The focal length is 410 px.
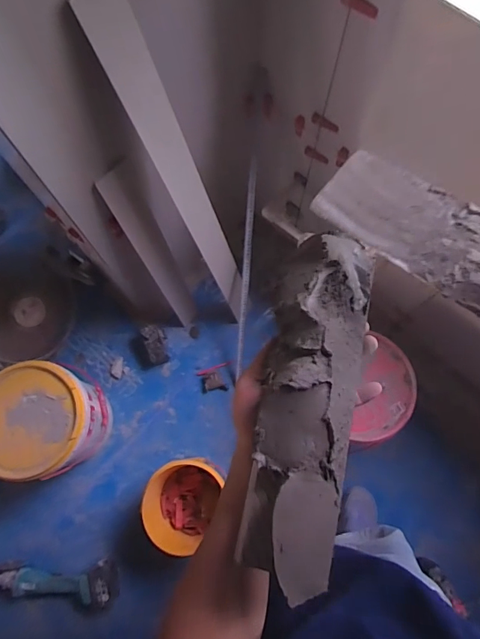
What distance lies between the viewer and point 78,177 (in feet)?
2.702

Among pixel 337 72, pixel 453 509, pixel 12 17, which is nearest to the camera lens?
pixel 12 17

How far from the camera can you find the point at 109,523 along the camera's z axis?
133.2 cm

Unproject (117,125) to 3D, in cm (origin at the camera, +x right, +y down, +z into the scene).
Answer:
(-24.3, -38.7, 82.2)

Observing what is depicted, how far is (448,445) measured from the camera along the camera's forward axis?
146.3 cm

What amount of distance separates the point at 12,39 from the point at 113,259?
1.872 feet

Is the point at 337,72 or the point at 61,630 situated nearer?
the point at 337,72

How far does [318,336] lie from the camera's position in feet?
1.285

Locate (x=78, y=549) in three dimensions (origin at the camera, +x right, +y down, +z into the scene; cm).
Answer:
(-49.5, 70.6, 126.7)

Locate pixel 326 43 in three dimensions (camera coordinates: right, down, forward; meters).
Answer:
(0.183, -0.582, 0.870)

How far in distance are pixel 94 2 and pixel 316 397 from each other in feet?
2.054

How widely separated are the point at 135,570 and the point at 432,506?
99.0 cm

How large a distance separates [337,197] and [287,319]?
0.127m

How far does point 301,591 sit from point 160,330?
120.6 cm

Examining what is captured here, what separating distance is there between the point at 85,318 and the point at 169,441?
0.529m

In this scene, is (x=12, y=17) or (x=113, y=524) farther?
(x=113, y=524)

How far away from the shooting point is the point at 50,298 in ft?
4.355

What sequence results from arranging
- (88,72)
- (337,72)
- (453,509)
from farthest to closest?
(453,509), (337,72), (88,72)

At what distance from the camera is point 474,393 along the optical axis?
1492mm

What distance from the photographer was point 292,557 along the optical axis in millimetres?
344

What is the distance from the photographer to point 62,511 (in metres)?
1.306

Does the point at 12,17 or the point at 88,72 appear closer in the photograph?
the point at 12,17

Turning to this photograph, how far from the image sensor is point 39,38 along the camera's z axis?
0.619 m
